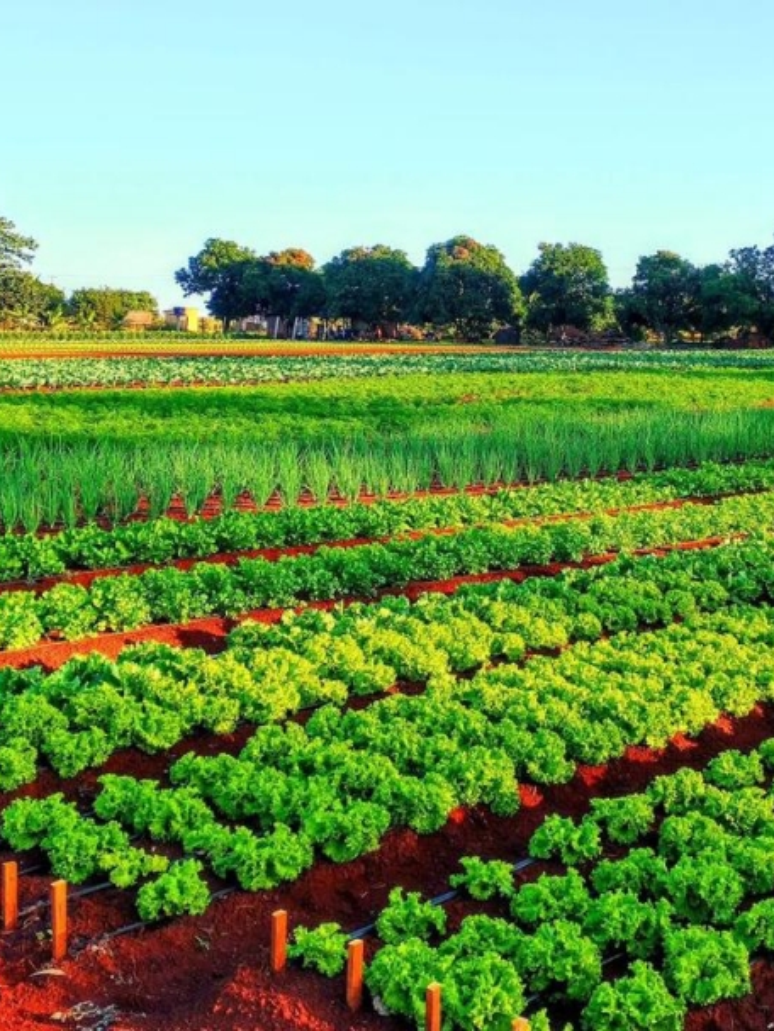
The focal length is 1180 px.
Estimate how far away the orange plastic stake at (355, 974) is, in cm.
487.1
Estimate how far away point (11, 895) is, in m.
5.469
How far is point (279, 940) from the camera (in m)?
5.016
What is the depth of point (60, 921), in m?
5.289
